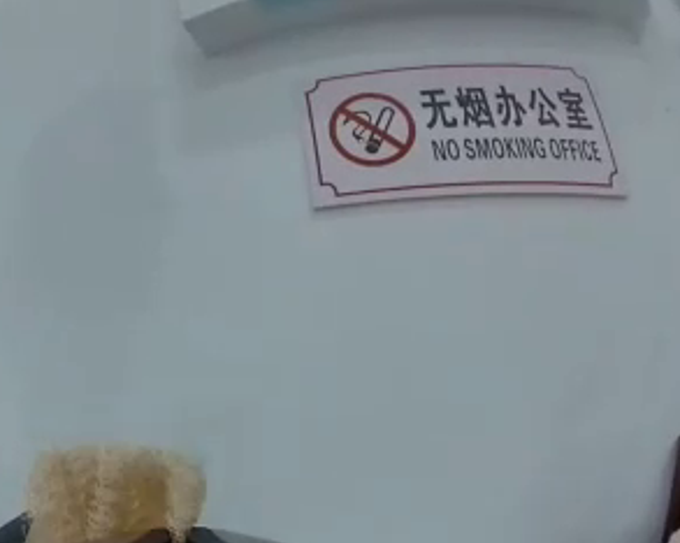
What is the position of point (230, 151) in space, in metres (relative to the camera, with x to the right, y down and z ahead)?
(-0.085, -0.104, 0.294)

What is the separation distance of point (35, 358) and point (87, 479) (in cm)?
28.5

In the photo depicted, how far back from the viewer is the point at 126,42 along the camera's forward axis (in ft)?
1.039

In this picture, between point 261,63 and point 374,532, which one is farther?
point 261,63

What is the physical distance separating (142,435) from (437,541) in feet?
0.871

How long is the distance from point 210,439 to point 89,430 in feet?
0.431

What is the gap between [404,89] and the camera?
29.9 centimetres

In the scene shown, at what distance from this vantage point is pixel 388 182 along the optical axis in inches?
11.27

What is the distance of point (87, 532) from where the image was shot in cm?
7.4

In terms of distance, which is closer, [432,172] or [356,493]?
[356,493]

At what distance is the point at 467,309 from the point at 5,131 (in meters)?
0.525

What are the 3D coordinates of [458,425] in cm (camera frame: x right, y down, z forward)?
(9.2, 10.5, 25.5)

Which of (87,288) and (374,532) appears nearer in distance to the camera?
(374,532)

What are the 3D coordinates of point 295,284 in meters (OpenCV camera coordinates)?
(-0.032, 0.009, 0.273)

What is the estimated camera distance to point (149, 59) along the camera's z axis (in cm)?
31.3

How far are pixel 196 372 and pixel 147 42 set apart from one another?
1.119ft

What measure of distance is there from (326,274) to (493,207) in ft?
0.439

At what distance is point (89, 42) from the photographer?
1.046 feet

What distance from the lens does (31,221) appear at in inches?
11.22

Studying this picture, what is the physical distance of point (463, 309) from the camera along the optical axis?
10.60 inches

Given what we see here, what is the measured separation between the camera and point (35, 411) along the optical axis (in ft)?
0.818
